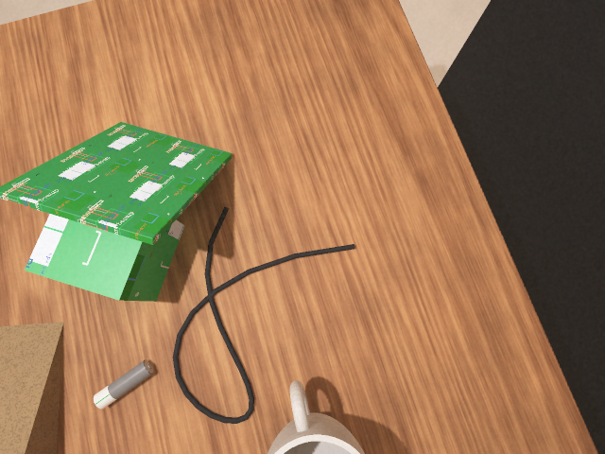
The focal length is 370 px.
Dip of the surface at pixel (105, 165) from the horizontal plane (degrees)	42
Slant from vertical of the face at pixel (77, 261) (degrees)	90
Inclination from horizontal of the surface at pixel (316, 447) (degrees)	0
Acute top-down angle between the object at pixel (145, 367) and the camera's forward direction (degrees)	56
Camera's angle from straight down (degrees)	12
